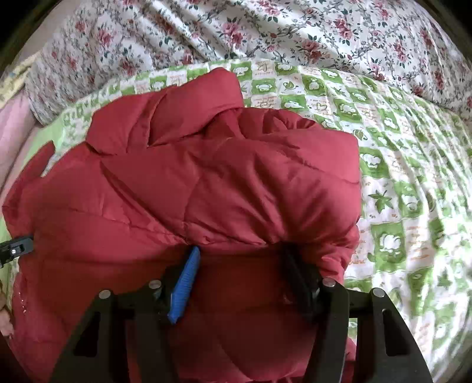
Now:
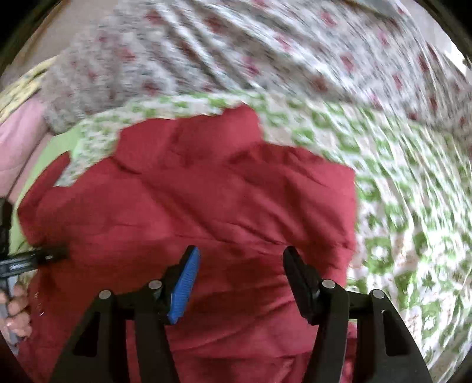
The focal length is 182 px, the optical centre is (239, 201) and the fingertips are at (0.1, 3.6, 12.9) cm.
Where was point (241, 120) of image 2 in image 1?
[216, 84]
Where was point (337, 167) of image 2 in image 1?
[335, 134]
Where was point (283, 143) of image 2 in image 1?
[266, 107]
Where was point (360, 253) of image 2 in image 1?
[365, 244]
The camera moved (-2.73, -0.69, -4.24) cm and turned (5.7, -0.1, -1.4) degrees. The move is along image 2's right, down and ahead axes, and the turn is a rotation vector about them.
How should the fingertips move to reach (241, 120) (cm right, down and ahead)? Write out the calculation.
In image 1: (216, 84)
Lens distortion: too large to triangulate
Estimated depth ≈ 24.4 cm
Right of the camera ≈ 0.4 cm
Down from the camera ≈ -11.8 cm
Offset = (right, down, depth) − fingertips = (0.4, -11.8, 24.4) − (0.1, 3.6, 12.9) = (0.3, -15.4, 11.5) cm
Would the fingertips close on that exact spot? no
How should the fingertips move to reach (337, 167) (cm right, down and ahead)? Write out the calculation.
In image 1: (335, 134)
Lens distortion: too large to triangulate
Estimated depth ≈ 17.1 cm
Right of the camera ≈ 10.5 cm
Down from the camera ≈ -3.7 cm
Offset = (right, down, depth) − fingertips = (10.5, -3.7, 17.1) − (0.1, 3.6, 12.9) = (10.4, -7.3, 4.2) cm
Would the fingertips close on that exact spot? no
